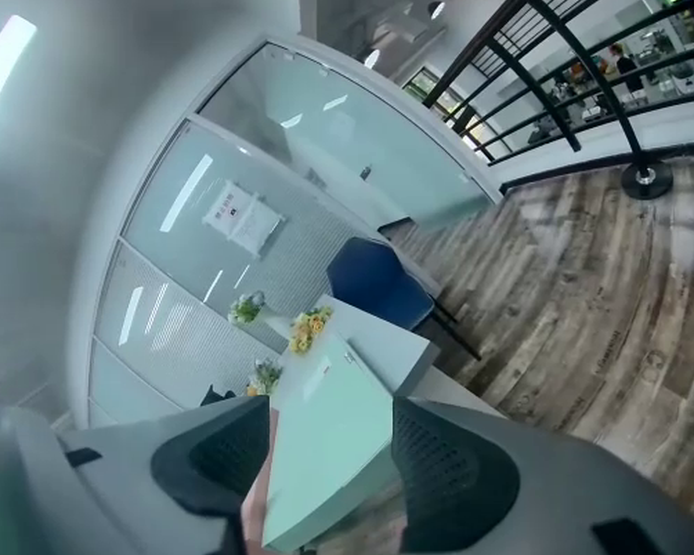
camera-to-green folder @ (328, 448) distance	20 centimeters
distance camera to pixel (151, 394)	133 centimeters
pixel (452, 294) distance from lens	142 centimeters
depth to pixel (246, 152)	127 centimeters
